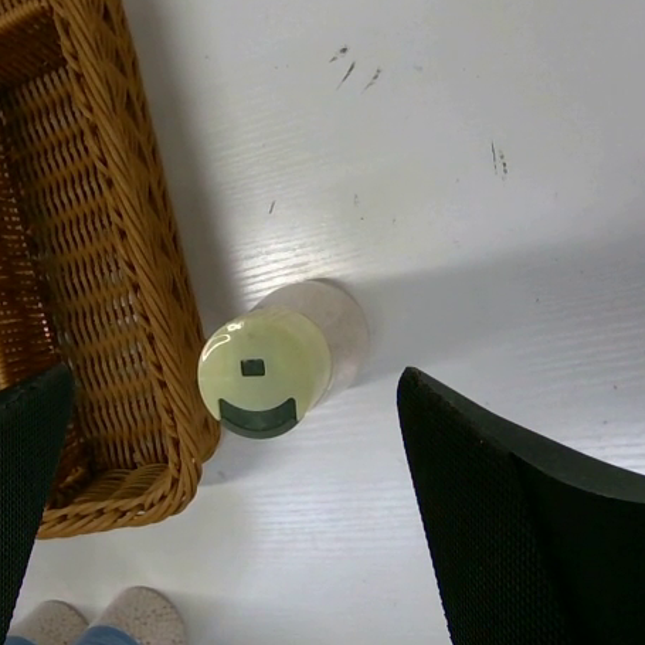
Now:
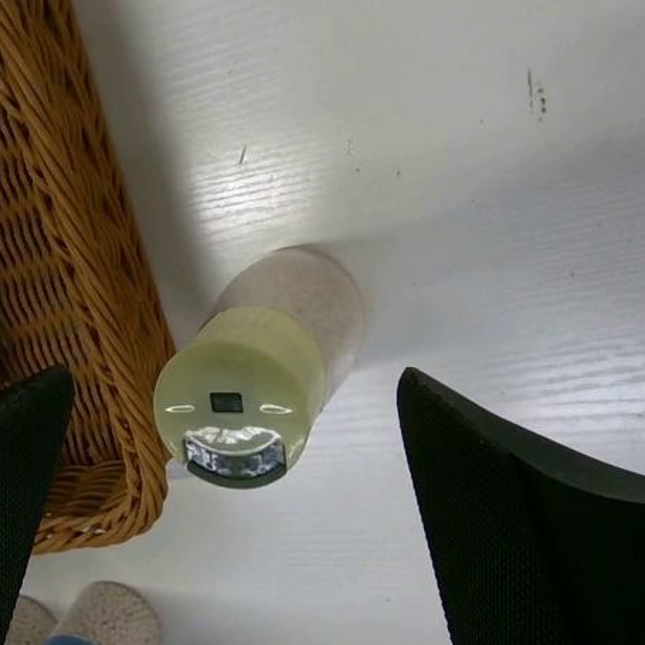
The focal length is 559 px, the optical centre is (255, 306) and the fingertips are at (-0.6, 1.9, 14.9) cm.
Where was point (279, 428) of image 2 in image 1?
[293, 390]
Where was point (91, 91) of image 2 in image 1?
[156, 159]
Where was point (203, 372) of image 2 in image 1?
[235, 343]
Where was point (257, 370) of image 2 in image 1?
[277, 342]
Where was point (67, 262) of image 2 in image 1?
[133, 281]
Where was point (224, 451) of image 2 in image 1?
[249, 408]
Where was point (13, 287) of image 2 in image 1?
[82, 313]
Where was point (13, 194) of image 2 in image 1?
[90, 238]
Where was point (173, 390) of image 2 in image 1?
[213, 360]
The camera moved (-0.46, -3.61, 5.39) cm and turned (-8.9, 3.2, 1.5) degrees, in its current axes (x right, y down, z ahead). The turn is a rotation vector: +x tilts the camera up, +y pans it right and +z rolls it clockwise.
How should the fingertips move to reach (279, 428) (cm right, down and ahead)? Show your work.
Same point in image 1: (293, 390)
Lens distortion: small
Without the rotation = (293, 390) rotated by (8.9, -3.2, -1.5) degrees = (262, 302)
Shift in y = 302 - 428 = -126 px
Pixels from centre = 302 - 306 = -4 px
Depth = (focal length × move down - pixels from centre × move ahead) / shift = (559 × (-3.61) - (-4) × 5.39) / (-126) = (-2017.99 - (-21.56)) / (-126) = -1996.43 / (-126) = 15.8 cm
Right of the camera = (x - centre x) × depth / focal length = (279 - 255) × 15.8 / 559 = 0.7 cm
Down from the camera = (y - centre y) × depth / focal length = (428 - 306) × 15.8 / 559 = 3.4 cm
From the fingertips = (right, down, depth) - fingertips = (0.7, 3.4, 15.8) - (-0.6, 1.9, 14.9) = (1.3, 1.5, 0.9) cm
If I closed now, would that point be between the fingertips? maybe
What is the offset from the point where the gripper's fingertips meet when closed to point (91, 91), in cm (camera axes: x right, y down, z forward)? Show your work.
Same point in image 1: (156, 159)
Lens distortion: small
Without the rotation = (156, 159) rotated by (8.9, -3.2, -1.5) degrees = (112, 62)
Shift in y = 62 - 91 = -29 px
Pixels from centre = 62 - 306 = -244 px
Depth = (focal length × move down - pixels from centre × move ahead) / shift = (559 × (-3.61) - (-244) × 5.39) / (-29) = (-2017.99 - (-1315.16)) / (-29) = -702.83 / (-29) = 24.2 cm
Right of the camera = (x - centre x) × depth / focal length = (91 - 255) × 24.2 / 559 = -7.1 cm
Down from the camera = (y - centre y) × depth / focal length = (91 - 306) × 24.2 / 559 = -9.3 cm
From the fingertips = (right, down, depth) - fingertips = (-7.1, -9.3, 24.2) - (-0.6, 1.9, 14.9) = (-6.5, -11.2, 9.3) cm
If I closed now, would that point be between the fingertips? no
